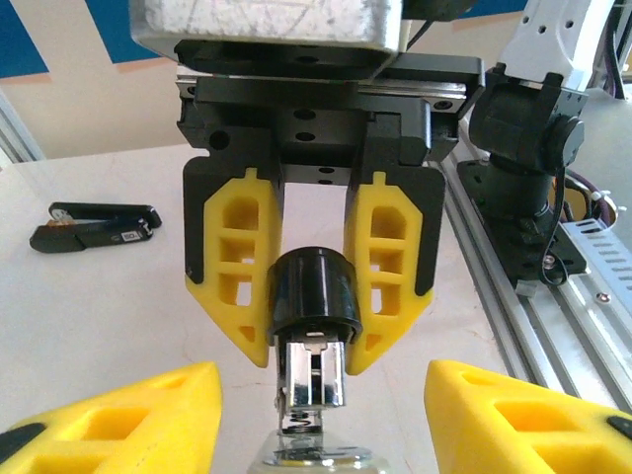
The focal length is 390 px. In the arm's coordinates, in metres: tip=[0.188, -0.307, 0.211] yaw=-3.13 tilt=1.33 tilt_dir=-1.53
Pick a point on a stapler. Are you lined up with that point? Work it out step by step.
Stapler: at (313, 296)
Going straight down, the gripper lands at: (323, 381)
Offset right in the picture ≈ -0.001 m
Offset up in the picture ≈ 0.017 m
Picture right, in the arm's axes = (cos(yaw), sin(yaw)) = (cos(-3.13), sin(-3.13)) = (-1.000, -0.012)
Picture up, in the arm's axes = (-sin(yaw), cos(yaw)) = (0.012, -1.000)
Move = offset right × picture right + offset up × picture up = -0.001 × (-1.000, -0.012) + 0.017 × (0.012, -1.000) = (0.001, -0.017) m
Target = tip + move = (0.188, -0.307) + (0.001, -0.017) = (0.189, -0.324) m
Length of the move = √(0.001² + (-0.017)²) = 0.017 m
Lined up (within 0.02 m)? 0.017 < 0.02, so yes
